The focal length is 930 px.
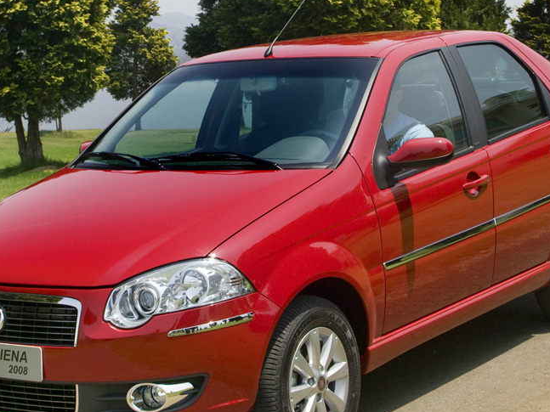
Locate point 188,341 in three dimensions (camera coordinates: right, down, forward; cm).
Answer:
(-34, 54, 366)

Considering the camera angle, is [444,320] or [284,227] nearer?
[284,227]

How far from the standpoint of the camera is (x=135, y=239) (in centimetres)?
388

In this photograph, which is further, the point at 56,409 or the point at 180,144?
the point at 180,144

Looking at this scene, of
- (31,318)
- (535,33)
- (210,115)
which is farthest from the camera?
(535,33)

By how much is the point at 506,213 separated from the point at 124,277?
2.54 m

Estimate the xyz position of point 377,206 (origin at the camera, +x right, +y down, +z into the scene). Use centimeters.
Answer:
(49, 0, 448)

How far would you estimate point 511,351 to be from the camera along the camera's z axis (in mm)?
5820

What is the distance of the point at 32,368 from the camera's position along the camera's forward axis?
374cm

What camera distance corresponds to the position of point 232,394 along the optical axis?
3.78m

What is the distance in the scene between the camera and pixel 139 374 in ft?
12.0

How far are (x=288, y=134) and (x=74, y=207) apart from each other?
1.15 metres

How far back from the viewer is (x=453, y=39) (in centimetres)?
557

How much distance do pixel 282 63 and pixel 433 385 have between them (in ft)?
6.55

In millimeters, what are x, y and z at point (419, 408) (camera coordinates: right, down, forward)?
(757, 1060, 4870)

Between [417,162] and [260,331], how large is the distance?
1354mm

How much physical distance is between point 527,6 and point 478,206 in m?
65.3

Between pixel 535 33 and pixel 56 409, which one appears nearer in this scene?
pixel 56 409

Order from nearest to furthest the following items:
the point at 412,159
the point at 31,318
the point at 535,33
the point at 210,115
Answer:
1. the point at 31,318
2. the point at 412,159
3. the point at 210,115
4. the point at 535,33

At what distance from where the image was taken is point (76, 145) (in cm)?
6020

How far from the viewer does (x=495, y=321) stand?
21.6 ft

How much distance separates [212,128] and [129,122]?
57cm

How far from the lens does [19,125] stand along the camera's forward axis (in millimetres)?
45448
